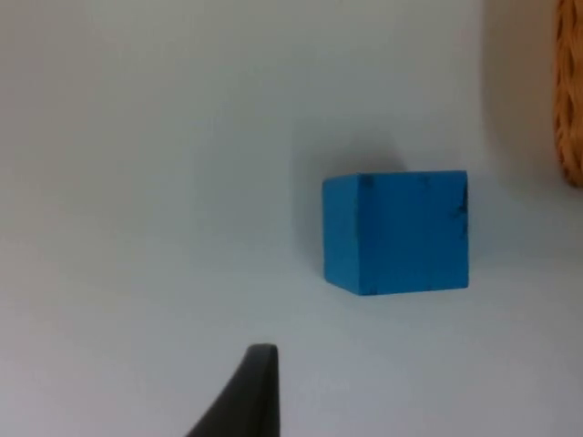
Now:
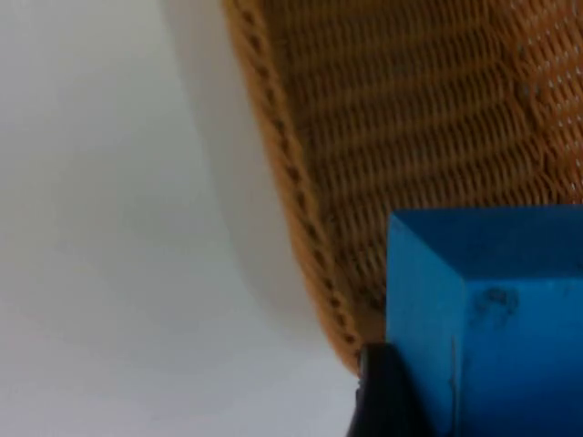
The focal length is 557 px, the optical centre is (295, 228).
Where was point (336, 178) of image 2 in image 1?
out of view
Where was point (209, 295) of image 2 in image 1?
[447, 105]
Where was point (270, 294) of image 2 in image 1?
[499, 127]
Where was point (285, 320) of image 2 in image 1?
[505, 156]
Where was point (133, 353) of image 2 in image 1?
[367, 132]
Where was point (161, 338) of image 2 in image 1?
[395, 128]
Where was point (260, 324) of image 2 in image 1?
[483, 151]
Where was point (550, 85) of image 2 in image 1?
out of view
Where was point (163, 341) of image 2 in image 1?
[396, 132]
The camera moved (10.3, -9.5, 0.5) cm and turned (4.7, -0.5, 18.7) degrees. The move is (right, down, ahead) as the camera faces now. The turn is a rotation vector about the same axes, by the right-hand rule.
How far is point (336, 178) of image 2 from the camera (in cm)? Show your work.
Match in image 1: out of view, so can't triangulate
Estimated depth ≈ 29.6 cm
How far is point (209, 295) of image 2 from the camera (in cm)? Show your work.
Match in image 1: (447, 105)
Lens distortion: small
Corrected for the turn = (447, 105) rotated by (-4.7, 0.5, -18.7) degrees = (410, 109)
Parallax in x = 410 - 209 = 201 px
Pixels from centre = 410 - 295 = 115 px
Depth = (focal length * move right - pixels from centre * move ahead) / parallax = (557 * 10.3 - 115 * 0.5) / 201 = (5737.1 - 57.5) / 201 = 5679.6 / 201 = 28.3 cm
